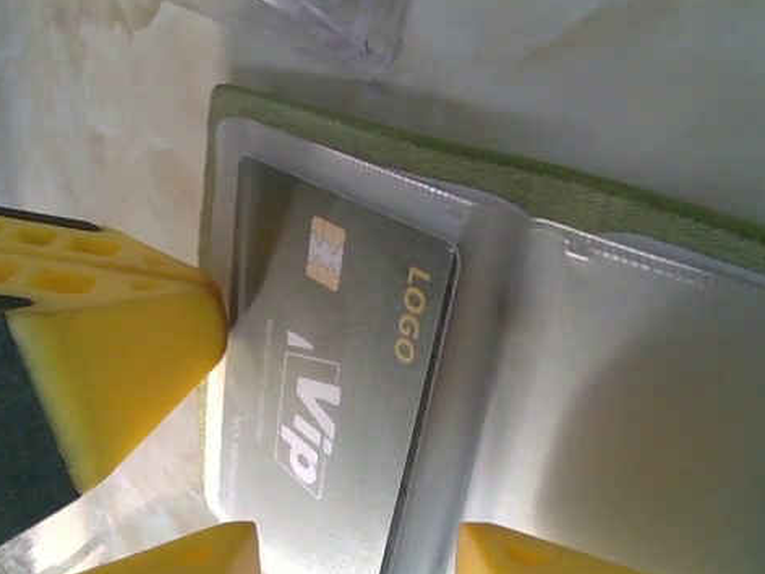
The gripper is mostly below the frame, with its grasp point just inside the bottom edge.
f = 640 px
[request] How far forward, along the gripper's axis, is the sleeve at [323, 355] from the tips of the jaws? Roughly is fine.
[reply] 29 millimeters
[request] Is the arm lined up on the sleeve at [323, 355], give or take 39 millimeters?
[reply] Yes
